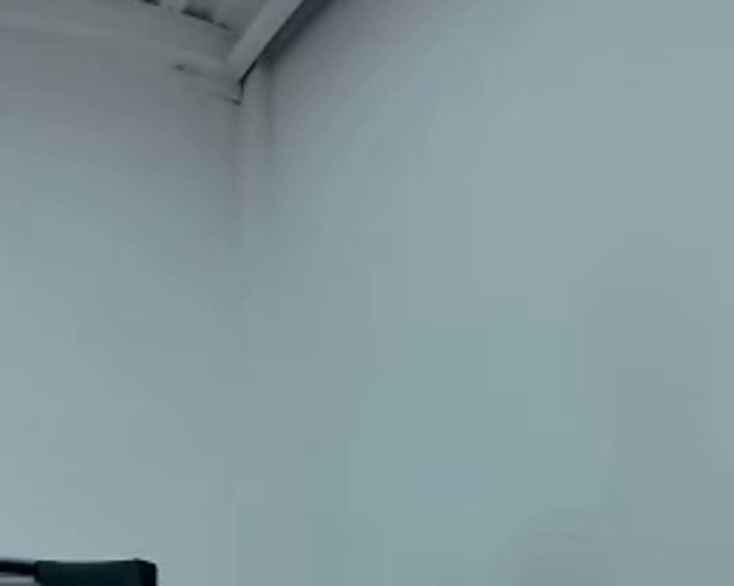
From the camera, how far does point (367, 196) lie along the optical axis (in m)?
1.26

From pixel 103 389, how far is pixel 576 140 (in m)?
1.45

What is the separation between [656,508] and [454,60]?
1.10 metres

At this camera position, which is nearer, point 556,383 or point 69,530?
point 556,383

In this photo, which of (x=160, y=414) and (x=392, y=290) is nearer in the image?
(x=392, y=290)

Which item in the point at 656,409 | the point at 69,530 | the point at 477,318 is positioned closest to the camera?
the point at 656,409

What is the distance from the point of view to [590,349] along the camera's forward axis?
688 mm

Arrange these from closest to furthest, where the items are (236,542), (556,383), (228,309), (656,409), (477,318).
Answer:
(656,409), (556,383), (477,318), (236,542), (228,309)

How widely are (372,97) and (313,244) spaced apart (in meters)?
0.48

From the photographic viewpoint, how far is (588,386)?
67.6 centimetres

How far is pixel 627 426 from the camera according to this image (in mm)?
603

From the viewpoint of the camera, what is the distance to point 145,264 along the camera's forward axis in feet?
4.97

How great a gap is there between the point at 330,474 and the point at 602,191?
1.03 meters

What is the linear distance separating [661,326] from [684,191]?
23.1 cm

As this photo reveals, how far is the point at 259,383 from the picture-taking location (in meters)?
1.59

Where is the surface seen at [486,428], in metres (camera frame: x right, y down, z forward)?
(0.243, 0.271, 0.826)

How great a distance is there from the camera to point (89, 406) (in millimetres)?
1255

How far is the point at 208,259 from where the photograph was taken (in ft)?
5.43

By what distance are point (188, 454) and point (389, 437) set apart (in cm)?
77.1

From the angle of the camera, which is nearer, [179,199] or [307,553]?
[307,553]

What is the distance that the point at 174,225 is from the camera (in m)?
1.62

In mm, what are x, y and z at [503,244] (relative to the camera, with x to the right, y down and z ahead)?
(272, -107, 877)

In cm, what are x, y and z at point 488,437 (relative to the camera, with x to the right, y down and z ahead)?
(24.8, 28.7, 81.5)
